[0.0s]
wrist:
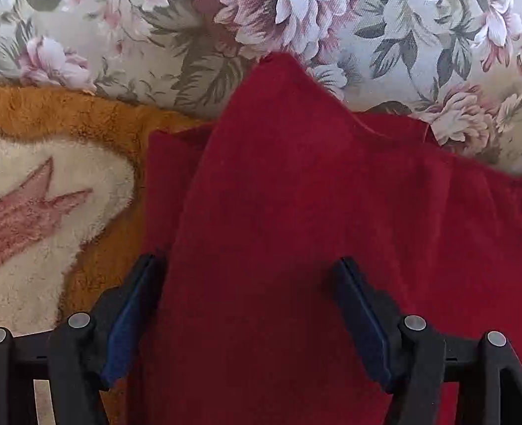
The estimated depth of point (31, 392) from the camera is six centimetres.
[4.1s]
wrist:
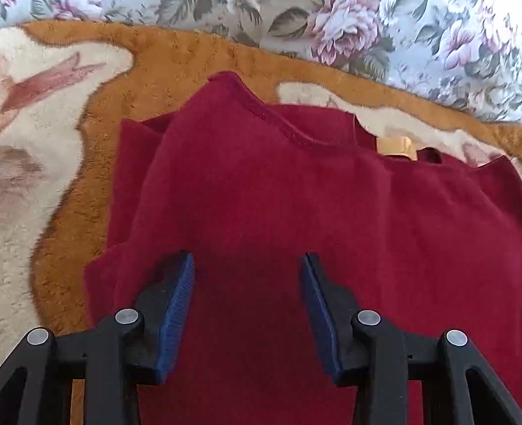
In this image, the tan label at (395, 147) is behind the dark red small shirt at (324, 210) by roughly eight centimetres.
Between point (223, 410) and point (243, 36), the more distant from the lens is point (243, 36).
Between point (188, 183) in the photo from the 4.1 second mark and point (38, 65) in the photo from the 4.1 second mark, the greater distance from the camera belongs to point (38, 65) in the photo from the 4.1 second mark.
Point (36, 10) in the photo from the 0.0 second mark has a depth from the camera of eleven centimetres.
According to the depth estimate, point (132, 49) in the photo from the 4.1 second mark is twenty-three centimetres from the camera.
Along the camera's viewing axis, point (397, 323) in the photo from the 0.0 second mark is eight centimetres out.
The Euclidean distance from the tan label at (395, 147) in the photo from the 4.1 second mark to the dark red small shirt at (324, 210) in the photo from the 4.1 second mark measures twelve centimetres.
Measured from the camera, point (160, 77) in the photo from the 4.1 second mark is twenty-two centimetres away.
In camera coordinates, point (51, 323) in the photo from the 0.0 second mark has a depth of eleven centimetres.
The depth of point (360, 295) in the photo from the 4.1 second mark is fourteen centimetres.
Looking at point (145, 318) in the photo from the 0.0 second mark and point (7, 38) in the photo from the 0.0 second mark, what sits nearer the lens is point (145, 318) in the photo from the 0.0 second mark.
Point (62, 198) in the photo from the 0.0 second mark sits fourteen centimetres from the camera.
